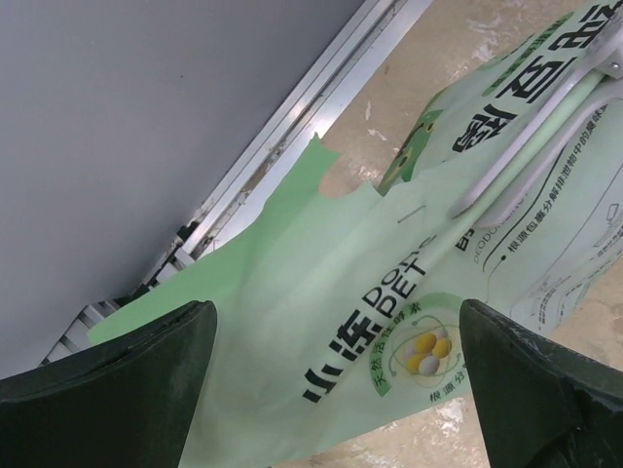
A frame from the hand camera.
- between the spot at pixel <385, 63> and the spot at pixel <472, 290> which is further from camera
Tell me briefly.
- The spot at pixel <385, 63> is deeper.
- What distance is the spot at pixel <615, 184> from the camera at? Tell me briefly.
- It's about 0.169 m away.
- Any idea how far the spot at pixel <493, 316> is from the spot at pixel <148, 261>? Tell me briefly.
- About 0.371 m apart.
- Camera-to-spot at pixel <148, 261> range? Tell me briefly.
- About 0.424 m from the camera.
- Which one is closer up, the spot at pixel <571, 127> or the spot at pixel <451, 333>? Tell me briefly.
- It's the spot at pixel <571, 127>.
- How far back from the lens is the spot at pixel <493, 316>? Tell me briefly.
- Maybe 0.117 m.
